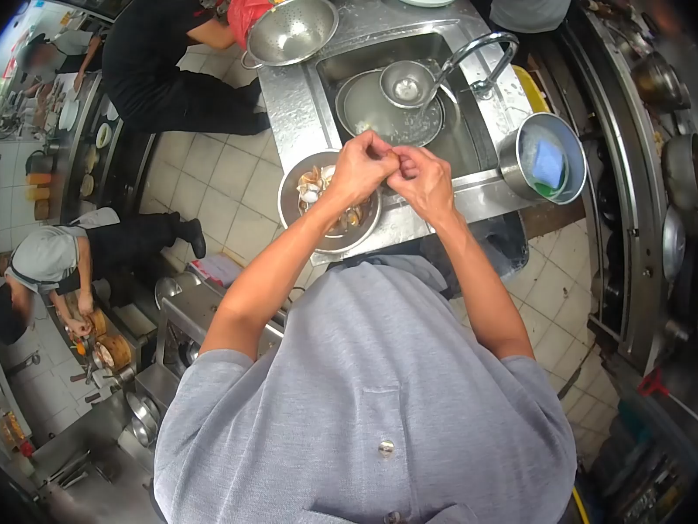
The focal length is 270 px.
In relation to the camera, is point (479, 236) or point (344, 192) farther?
point (479, 236)

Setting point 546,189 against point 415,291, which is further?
point 546,189

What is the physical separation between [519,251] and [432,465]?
3.230ft

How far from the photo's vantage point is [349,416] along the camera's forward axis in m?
0.197

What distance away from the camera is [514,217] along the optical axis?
85.9 cm

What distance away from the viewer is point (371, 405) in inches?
8.05

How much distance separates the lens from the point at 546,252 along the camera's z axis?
127.8 centimetres

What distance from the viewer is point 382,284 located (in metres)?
0.392

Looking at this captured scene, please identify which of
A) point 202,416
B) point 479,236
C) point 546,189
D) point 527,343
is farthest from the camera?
point 479,236

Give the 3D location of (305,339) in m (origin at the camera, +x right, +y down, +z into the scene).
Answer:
(-0.054, 0.096, 0.322)

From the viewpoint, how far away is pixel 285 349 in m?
0.278

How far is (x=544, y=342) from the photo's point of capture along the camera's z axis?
4.525 feet

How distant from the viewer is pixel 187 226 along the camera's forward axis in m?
1.607

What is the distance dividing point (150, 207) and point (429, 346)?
2357 mm

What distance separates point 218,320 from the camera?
0.320 metres

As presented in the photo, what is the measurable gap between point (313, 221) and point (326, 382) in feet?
0.744

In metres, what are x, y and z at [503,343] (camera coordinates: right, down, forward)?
(0.232, 0.123, 0.343)

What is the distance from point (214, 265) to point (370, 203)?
1.209 m

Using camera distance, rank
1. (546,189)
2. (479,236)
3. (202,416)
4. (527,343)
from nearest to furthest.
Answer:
(202,416), (527,343), (546,189), (479,236)

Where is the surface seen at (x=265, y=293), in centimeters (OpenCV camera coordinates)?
(-11.4, 4.3, 35.4)

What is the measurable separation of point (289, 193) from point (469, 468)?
0.562 m

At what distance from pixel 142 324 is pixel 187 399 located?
1.453 m
